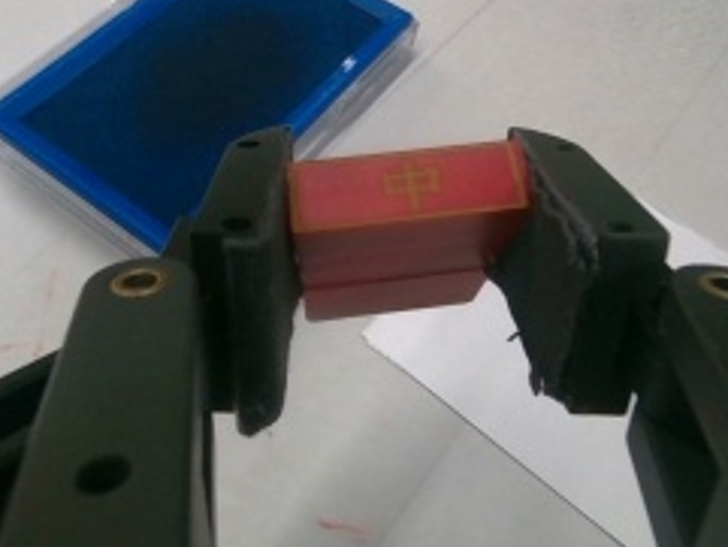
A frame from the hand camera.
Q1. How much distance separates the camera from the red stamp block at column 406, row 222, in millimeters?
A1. 97 millimeters.

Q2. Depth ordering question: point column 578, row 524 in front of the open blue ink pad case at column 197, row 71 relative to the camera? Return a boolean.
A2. True

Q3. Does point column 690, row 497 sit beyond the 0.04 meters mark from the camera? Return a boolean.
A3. True

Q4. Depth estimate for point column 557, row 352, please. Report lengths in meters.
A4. 0.091 meters.

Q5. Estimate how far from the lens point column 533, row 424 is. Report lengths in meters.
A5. 0.195 meters.

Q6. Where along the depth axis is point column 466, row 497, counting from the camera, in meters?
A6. 0.184 meters.

